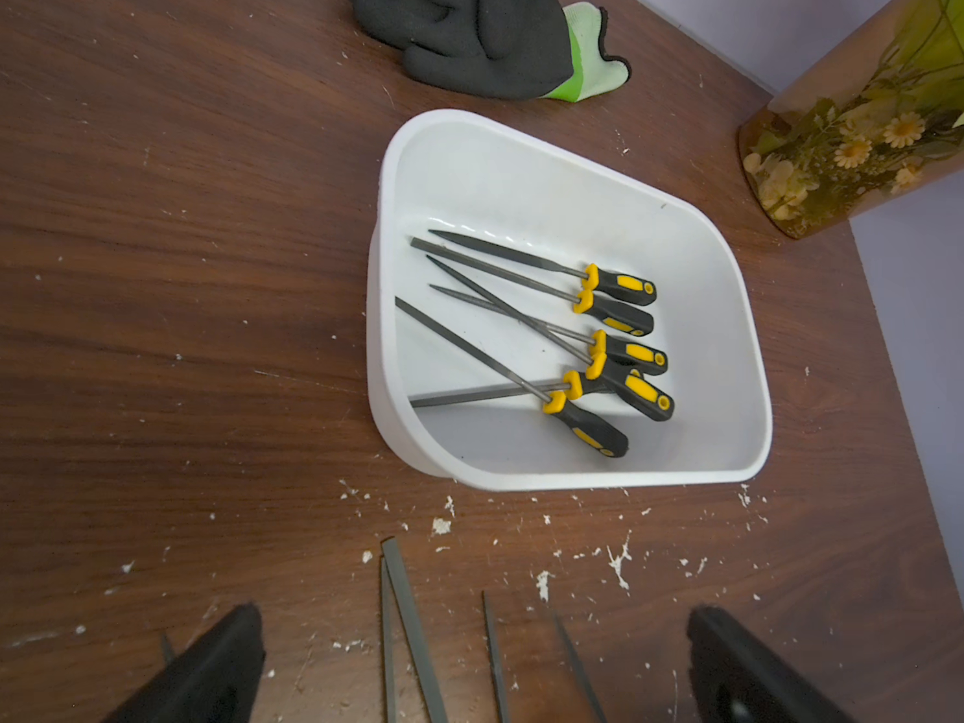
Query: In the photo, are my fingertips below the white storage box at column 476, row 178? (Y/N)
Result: Y.
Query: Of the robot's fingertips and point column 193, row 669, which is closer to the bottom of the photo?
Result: Point column 193, row 669 is nearer the bottom of the photo than the robot's fingertips.
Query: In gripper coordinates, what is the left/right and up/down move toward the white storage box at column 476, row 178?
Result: The gripper should go 3 mm to the right and 66 mm up.
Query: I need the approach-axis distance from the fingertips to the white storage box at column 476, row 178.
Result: It's 190 mm.
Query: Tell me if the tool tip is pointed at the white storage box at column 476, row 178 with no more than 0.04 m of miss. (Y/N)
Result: N
